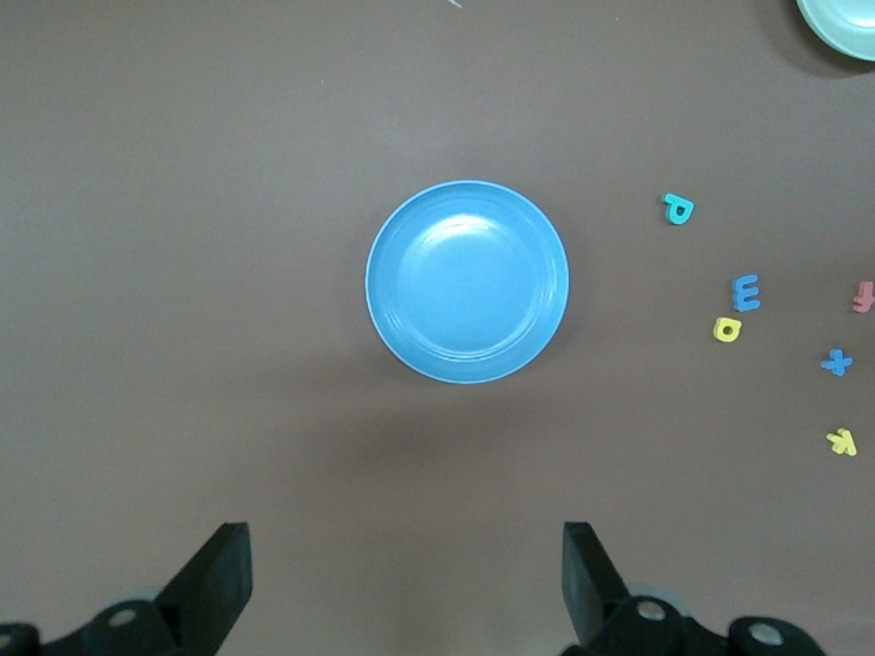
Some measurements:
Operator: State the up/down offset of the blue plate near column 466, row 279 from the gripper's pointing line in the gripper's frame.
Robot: up: 0.084 m
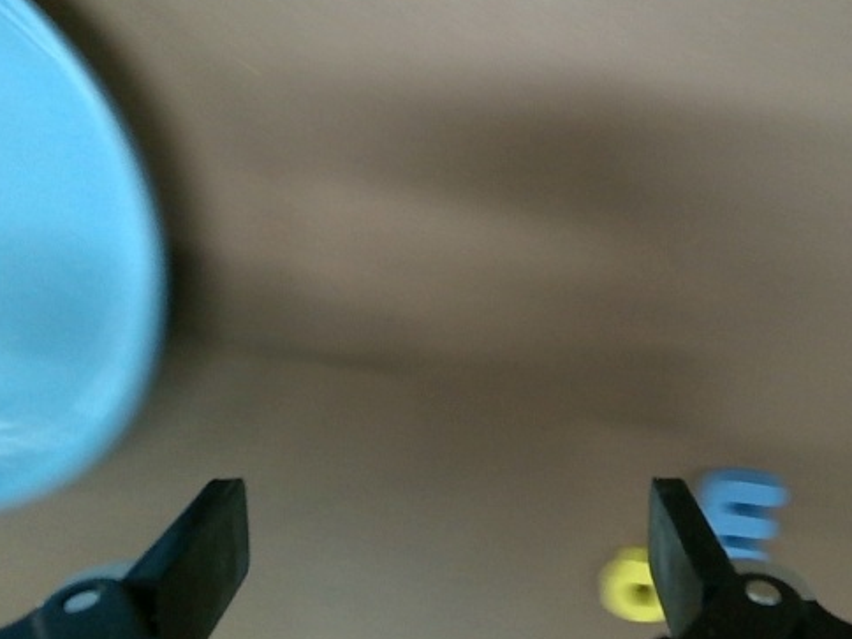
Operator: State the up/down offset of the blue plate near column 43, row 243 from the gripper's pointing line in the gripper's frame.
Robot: up: 0.055 m
